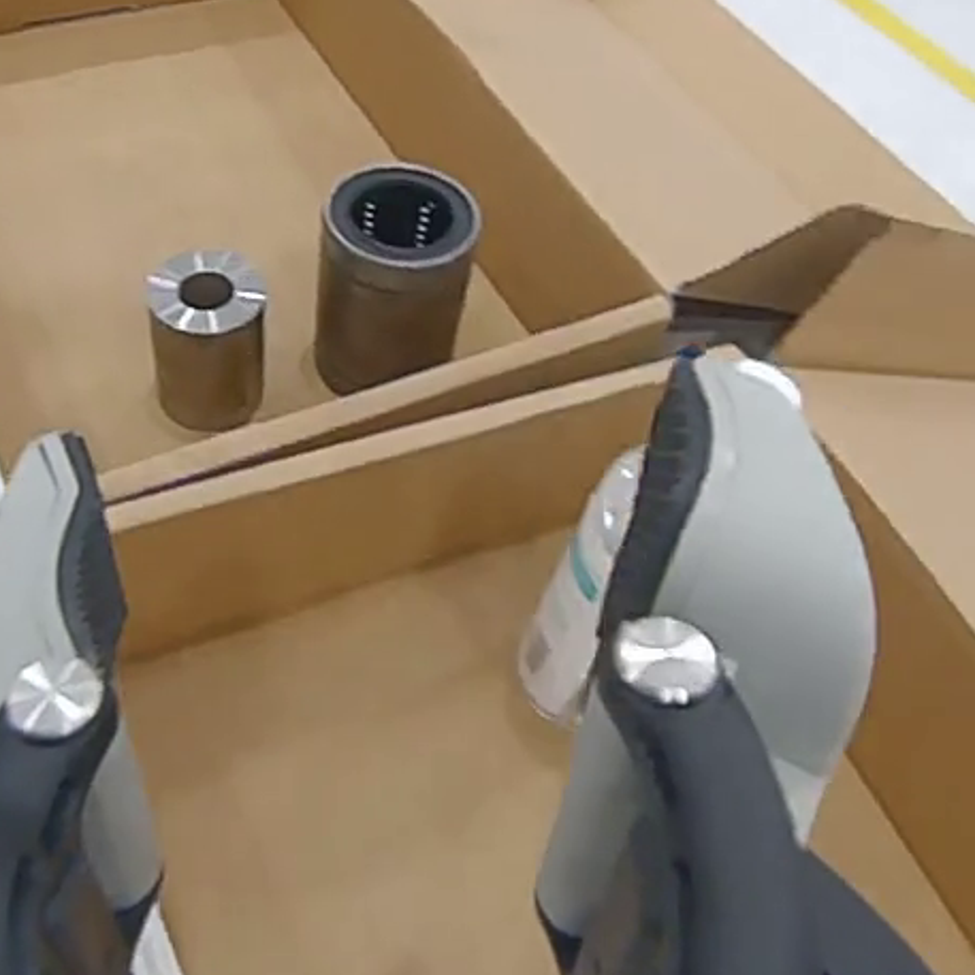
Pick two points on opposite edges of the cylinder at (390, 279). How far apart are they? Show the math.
Actual size: about 4.9 cm
Endpoints: (318, 275), (467, 285)
Size in the image = sqrt((467 - 318)^2 + (285 - 275)^2) = 149 px
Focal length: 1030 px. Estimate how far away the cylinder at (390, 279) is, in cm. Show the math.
Depth = focal length * actual size / size in the image = 1030 * 4.9 / 149 = 33.9 cm
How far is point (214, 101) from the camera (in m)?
0.472
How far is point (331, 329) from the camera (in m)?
0.353
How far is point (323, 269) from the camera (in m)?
0.342
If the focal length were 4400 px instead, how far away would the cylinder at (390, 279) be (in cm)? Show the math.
Depth = focal length * actual size / size in the image = 4400 * 4.9 / 149 = 144.7 cm
